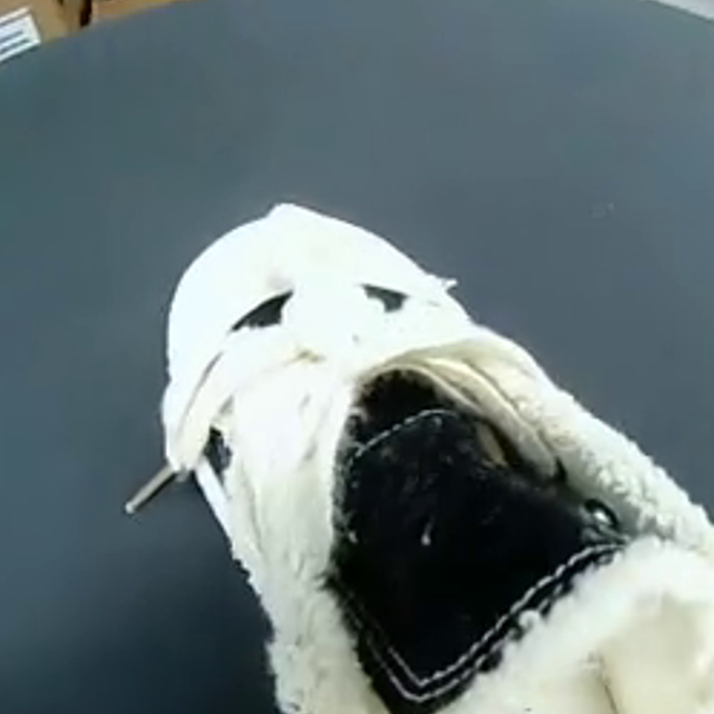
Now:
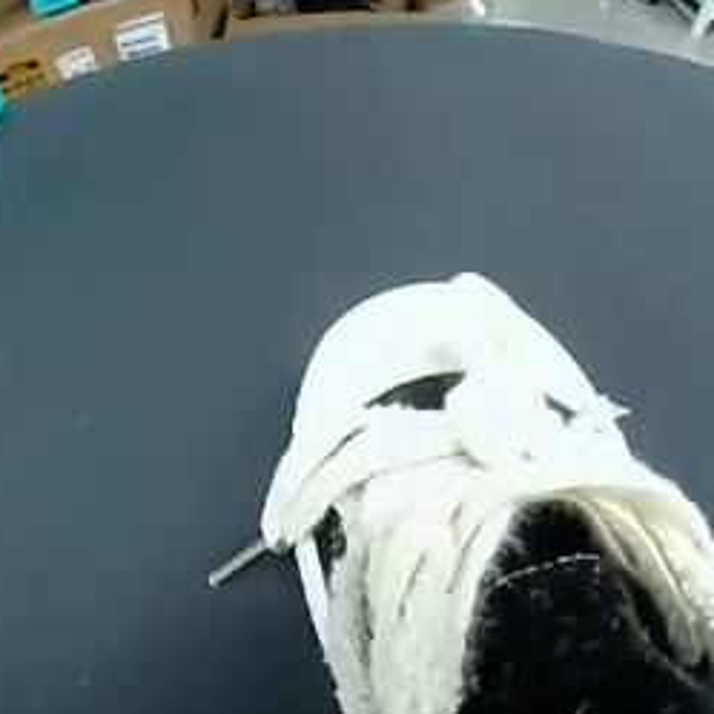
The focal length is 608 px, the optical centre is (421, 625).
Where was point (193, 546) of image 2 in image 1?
[108, 483]
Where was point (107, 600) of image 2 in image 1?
[43, 544]
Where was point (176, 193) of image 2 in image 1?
[62, 176]
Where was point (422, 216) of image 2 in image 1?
[289, 160]
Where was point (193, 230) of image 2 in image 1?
[81, 207]
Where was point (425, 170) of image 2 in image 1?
[290, 118]
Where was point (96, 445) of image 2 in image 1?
[16, 411]
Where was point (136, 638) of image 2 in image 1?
[72, 571]
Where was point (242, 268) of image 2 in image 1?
[128, 232]
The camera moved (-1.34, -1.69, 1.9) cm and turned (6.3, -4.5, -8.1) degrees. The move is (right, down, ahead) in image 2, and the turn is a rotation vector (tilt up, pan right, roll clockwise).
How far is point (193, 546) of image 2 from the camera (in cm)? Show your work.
Match in image 1: (108, 483)
Lens distortion: too large to triangulate
Depth by eye ≈ 17.7 cm
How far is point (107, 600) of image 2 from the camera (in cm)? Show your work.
Match in image 1: (43, 544)
Lens distortion: too large to triangulate
Depth by eye ≈ 17.2 cm
